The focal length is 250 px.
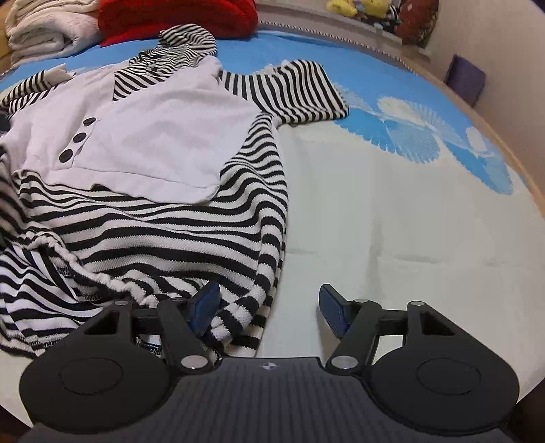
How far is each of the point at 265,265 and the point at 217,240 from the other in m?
0.041

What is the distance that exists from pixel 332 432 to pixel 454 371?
36 millimetres

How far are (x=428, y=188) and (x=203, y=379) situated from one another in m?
0.393

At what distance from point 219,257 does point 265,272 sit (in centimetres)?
3.5

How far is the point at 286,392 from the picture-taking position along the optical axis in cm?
4.7

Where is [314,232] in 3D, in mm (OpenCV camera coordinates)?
(43, 3, 244)

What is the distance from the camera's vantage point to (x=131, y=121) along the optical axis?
0.292 metres

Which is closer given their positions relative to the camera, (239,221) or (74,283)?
(74,283)

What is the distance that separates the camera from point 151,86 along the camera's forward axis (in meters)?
0.384

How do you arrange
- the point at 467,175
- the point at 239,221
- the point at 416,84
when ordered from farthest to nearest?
1. the point at 416,84
2. the point at 467,175
3. the point at 239,221

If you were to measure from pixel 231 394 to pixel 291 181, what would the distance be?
0.838 ft

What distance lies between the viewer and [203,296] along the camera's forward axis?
0.381 ft

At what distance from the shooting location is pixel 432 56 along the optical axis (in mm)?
1018

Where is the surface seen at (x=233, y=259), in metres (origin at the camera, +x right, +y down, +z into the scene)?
(-0.027, 0.022, 0.184)

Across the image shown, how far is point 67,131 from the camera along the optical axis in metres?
0.267

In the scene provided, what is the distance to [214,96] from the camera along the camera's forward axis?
0.339 metres

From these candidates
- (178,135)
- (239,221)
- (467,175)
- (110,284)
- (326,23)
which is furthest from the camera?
(326,23)

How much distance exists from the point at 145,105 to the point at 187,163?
0.550ft

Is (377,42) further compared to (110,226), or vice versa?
(377,42)

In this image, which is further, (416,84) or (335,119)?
(416,84)

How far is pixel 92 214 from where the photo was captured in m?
0.177

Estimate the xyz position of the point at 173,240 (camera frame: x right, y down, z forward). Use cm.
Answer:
(-7.0, 0.9, 17.8)

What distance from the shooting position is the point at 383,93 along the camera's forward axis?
22.48 inches
